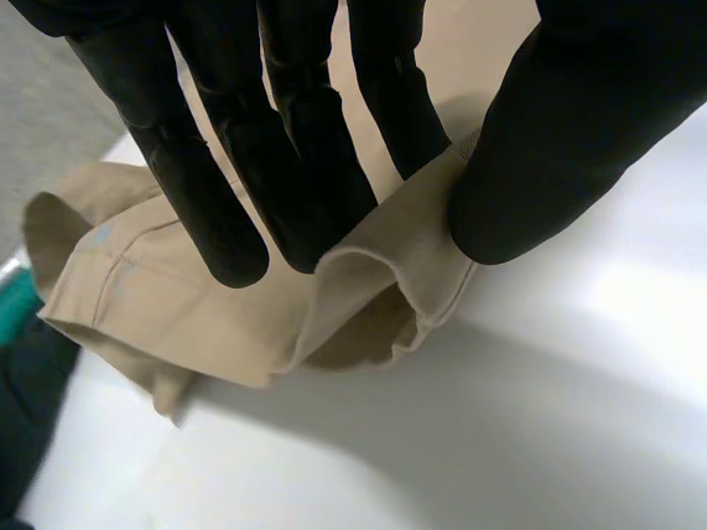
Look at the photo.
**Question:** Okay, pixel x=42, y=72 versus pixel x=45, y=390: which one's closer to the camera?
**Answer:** pixel x=45, y=390

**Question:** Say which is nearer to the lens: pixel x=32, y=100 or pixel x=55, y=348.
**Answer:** pixel x=55, y=348

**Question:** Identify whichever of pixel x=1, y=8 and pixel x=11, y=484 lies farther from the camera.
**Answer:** pixel x=1, y=8

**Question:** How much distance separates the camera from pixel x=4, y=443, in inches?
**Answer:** 11.4 inches

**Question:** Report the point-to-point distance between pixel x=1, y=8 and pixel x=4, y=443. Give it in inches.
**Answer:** 22.0 inches

